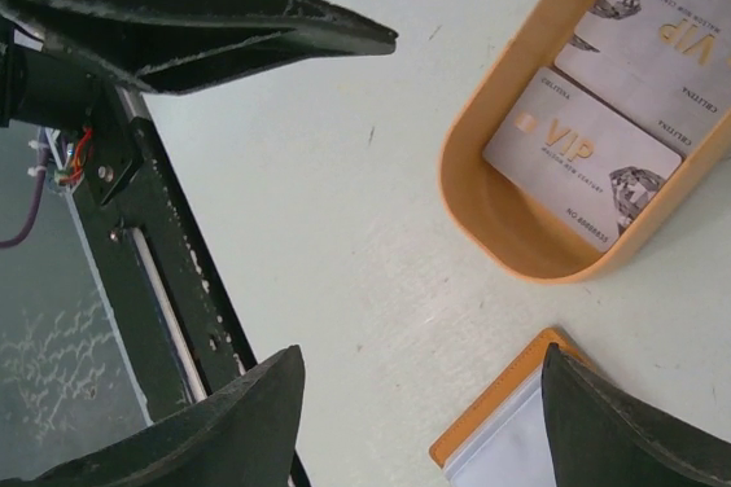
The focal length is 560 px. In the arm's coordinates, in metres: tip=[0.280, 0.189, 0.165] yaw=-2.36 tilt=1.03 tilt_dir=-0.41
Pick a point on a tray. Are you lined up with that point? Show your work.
Tray: at (524, 237)
Where the gripper would land, going straight down: (582, 337)
Gap right in the picture ≈ -0.026 m
Gap up in the picture ≈ 0.052 m
Picture right, in the arm's axes = (cos(yaw), sin(yaw)) = (cos(-2.36), sin(-2.36)) = (-0.710, -0.704)
Picture up, in the arm's axes = (-sin(yaw), cos(yaw)) = (0.704, -0.710)
Move = gap right · picture right + gap up · picture up = -0.026 · (-0.710, -0.704) + 0.052 · (0.704, -0.710) = (0.055, -0.019) m
New position = tip + move = (0.280, 0.189) + (0.055, -0.019) = (0.335, 0.170) m
Distance to move = √(0.055² + (-0.019)²) = 0.058 m
Lined up (within 0.02 m)? 0.058 ≥ 0.02, so no
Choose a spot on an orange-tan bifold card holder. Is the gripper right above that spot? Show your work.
Orange-tan bifold card holder: at (493, 457)
Where the gripper would land, going straight down: (582, 337)
Gap right in the picture ≈ -0.042 m
Gap up in the picture ≈ -0.062 m
Picture right, in the arm's axes = (cos(yaw), sin(yaw)) = (cos(-2.36), sin(-2.36)) = (-0.710, -0.704)
Picture up, in the arm's axes = (-sin(yaw), cos(yaw)) = (0.704, -0.710)
Move = gap right · picture right + gap up · picture up = -0.042 · (-0.710, -0.704) + (-0.062) · (0.704, -0.710) = (-0.014, 0.074) m
New position = tip + move = (0.280, 0.189) + (-0.014, 0.074) = (0.266, 0.263) m
Distance to move = √((-0.014)² + 0.074²) = 0.075 m
Lined up (within 0.02 m)? 0.075 ≥ 0.02, so no
